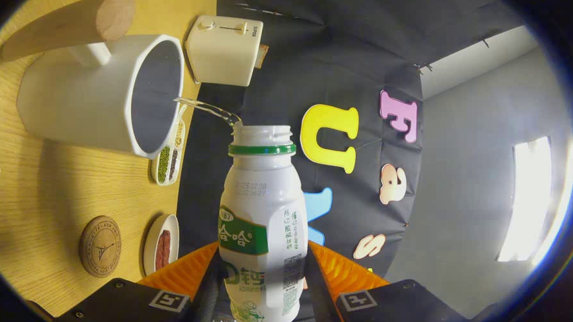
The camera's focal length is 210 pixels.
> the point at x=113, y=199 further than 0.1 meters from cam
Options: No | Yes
Yes
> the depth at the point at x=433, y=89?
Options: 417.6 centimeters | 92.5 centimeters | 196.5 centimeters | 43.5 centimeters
196.5 centimeters
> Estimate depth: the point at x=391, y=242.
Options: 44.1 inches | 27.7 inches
44.1 inches
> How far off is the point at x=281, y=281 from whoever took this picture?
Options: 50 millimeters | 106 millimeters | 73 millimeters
106 millimeters
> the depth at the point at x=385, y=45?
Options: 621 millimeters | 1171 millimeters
1171 millimeters
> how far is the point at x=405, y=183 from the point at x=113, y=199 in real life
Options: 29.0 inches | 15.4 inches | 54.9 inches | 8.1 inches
54.9 inches
